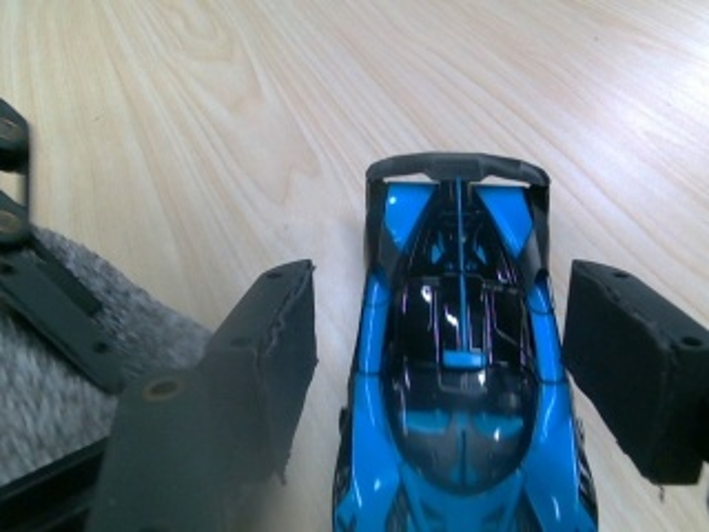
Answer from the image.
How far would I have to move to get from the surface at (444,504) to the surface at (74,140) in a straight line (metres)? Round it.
0.25
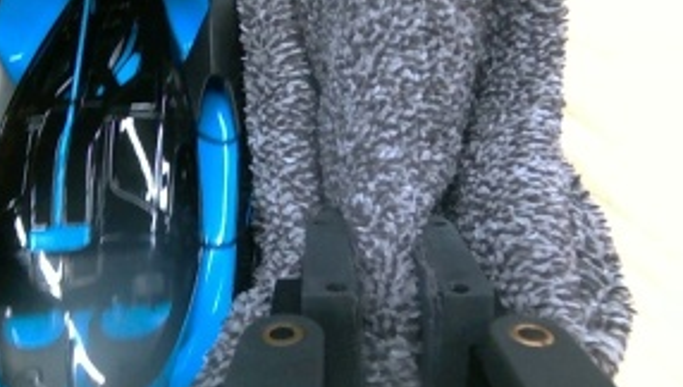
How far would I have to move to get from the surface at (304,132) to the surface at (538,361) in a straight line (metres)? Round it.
0.06
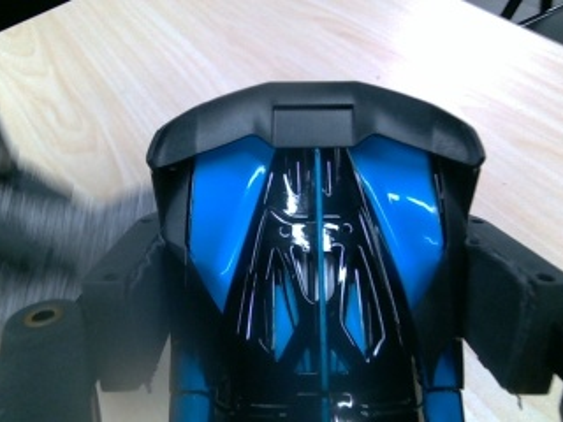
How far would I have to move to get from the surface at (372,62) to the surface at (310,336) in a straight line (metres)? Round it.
0.29
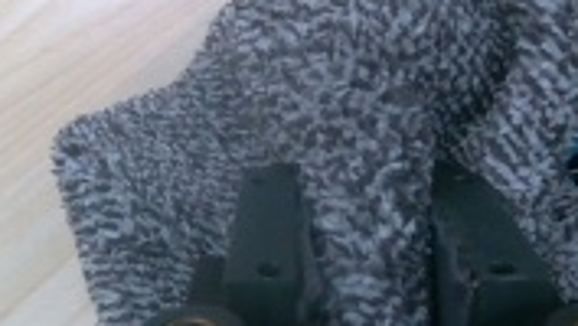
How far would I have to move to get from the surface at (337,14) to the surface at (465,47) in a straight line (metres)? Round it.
0.02
